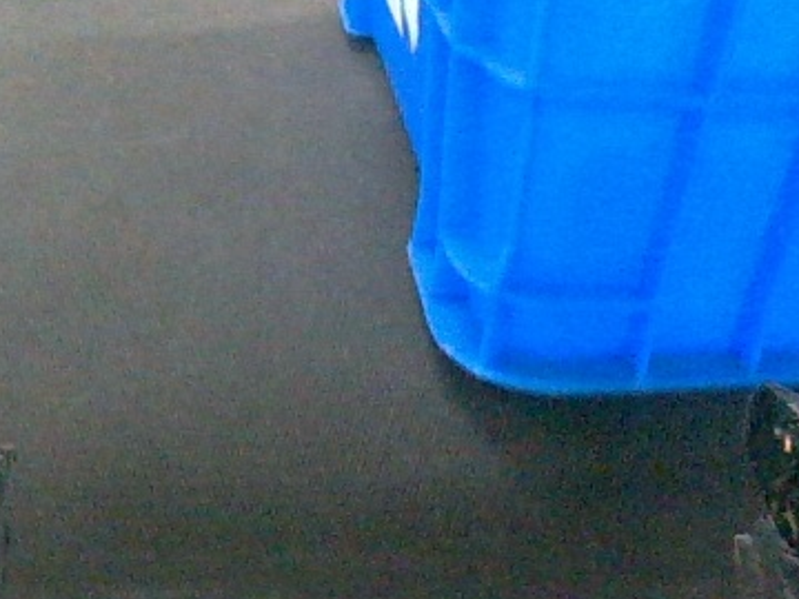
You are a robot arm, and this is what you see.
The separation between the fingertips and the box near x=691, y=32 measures 123 millimeters.
